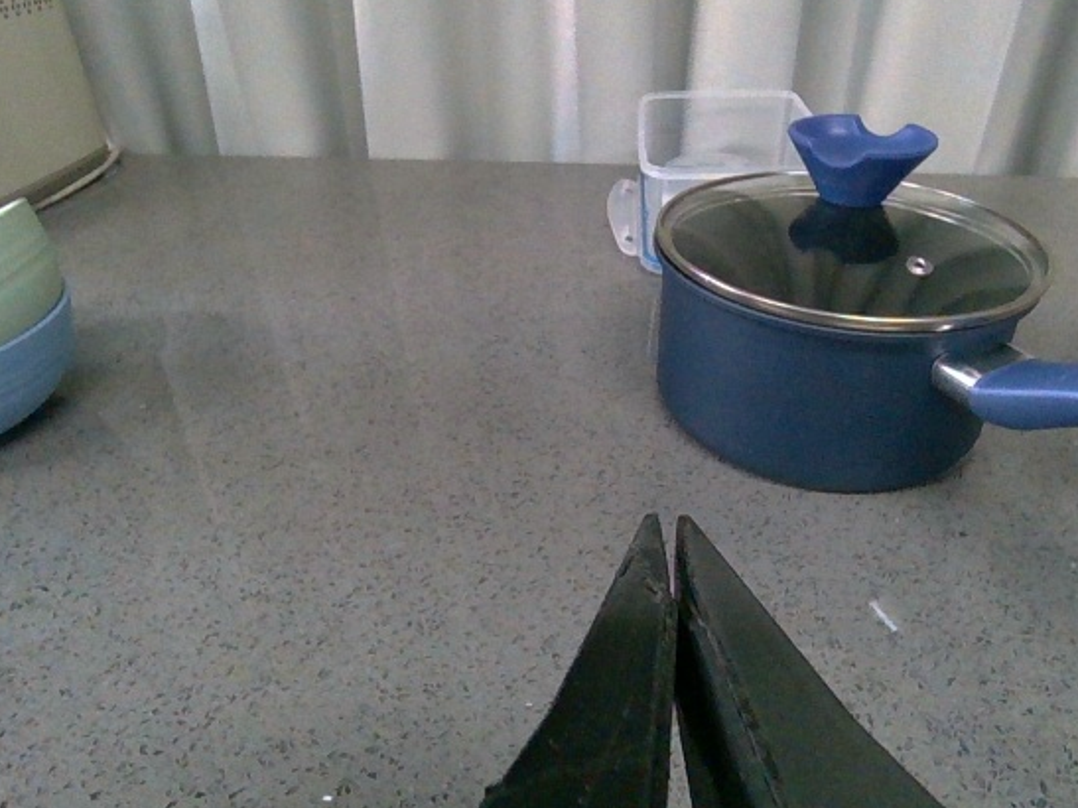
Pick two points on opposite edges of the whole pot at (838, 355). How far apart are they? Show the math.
True size ≈ 14.7 cm
Opposite edges: (928, 133), (937, 476)
Apparent size = √((937 - 928)² + (476 - 133)²) = 343 px
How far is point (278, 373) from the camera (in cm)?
43.0
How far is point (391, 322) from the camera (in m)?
0.479
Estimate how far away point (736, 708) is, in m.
0.068
